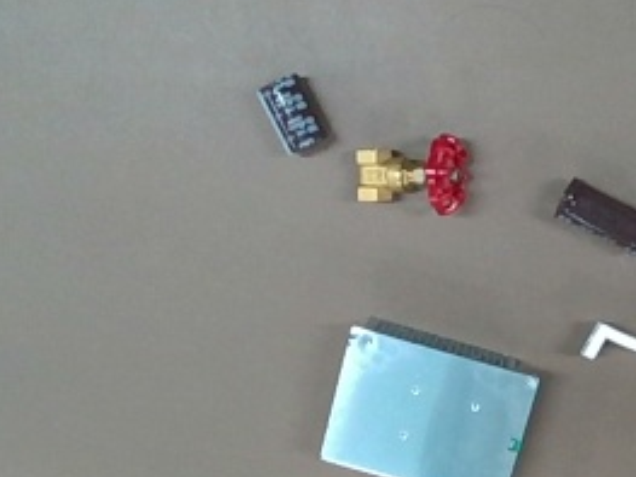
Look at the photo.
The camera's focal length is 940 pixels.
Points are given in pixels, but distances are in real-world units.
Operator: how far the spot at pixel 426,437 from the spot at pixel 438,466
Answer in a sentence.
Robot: The straight-line distance between the spot at pixel 426,437 and the spot at pixel 438,466 is 2.2 cm.
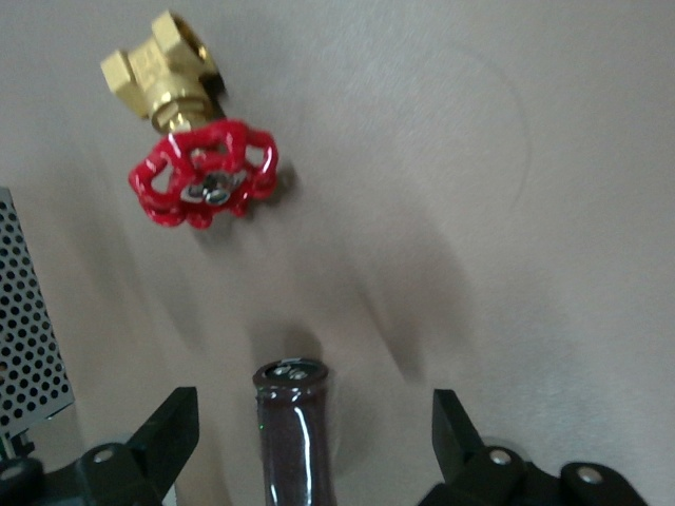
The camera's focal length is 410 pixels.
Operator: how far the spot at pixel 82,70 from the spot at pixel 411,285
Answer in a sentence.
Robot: The straight-line distance between the spot at pixel 82,70 and the spot at pixel 411,285 is 16.8 cm.
